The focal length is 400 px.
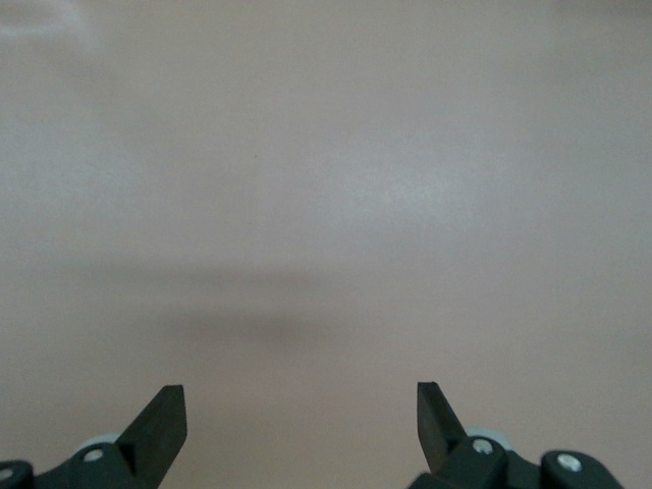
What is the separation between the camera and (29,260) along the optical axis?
0.62 meters

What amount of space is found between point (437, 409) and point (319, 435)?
0.55 meters

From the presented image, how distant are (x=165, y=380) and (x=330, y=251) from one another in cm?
33.2

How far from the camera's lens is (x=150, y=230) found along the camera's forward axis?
0.61 m

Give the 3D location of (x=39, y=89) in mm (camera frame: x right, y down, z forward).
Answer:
(-450, -245, 608)

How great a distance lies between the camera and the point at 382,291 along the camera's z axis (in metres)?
0.61

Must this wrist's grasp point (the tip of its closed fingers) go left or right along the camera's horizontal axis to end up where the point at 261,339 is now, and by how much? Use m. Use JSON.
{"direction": "left", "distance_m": 0.094}

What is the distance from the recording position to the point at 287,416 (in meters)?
0.62

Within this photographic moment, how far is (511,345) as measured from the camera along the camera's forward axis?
60.7cm

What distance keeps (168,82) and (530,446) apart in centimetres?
80.0

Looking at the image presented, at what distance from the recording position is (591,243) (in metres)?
0.60

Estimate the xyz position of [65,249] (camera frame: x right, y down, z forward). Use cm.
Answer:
(-41.5, 0.5, 61.7)

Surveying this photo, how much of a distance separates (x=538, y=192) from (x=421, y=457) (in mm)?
451

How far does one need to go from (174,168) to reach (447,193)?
421 millimetres

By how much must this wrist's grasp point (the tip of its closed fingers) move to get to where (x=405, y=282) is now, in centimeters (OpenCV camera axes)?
(13.0, -0.3, 44.3)

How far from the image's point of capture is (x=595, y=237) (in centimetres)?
59.6

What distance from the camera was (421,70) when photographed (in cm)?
59.2

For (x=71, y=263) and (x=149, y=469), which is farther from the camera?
(x=71, y=263)

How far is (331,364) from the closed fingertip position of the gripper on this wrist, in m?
0.47

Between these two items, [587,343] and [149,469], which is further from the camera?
[587,343]

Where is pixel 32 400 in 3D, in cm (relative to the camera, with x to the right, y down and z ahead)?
(-47.6, 24.9, 62.8)

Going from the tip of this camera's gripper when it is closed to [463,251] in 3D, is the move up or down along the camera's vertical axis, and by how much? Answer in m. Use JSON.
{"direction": "up", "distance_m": 0.052}

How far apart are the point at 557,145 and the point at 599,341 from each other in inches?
12.18

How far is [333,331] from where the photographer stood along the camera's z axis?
613 millimetres
